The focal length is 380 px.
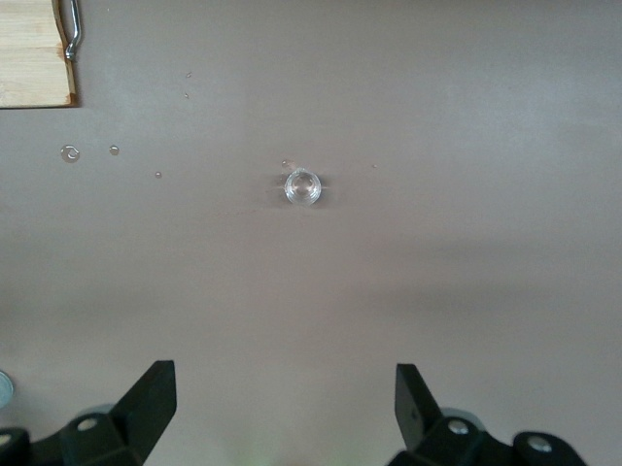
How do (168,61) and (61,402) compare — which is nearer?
(168,61)

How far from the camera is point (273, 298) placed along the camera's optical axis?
60.2 centimetres

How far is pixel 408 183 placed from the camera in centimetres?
57.0

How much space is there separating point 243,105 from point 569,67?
0.476 metres

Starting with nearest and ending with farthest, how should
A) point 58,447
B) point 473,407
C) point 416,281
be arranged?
point 58,447 → point 416,281 → point 473,407

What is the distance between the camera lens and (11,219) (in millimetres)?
566

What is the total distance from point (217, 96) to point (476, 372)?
2.000 feet

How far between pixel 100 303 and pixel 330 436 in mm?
449

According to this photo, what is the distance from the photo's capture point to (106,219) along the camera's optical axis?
57.0cm

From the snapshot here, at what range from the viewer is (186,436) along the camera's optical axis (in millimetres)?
651

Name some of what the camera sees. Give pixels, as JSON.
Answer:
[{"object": "small clear glass", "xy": [303, 185]}]

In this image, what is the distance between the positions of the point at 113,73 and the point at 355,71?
13.49 inches

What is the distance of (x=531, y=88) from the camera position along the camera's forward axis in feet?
1.792

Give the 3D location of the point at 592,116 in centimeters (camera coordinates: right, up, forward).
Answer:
(41.7, 17.6, 55.6)

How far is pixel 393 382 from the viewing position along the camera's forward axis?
63.8 cm

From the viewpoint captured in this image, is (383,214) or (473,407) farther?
(473,407)

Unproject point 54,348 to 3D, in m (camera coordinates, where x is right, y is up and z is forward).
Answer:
(-0.424, -0.186, 0.611)

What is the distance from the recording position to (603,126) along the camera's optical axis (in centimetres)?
56.0
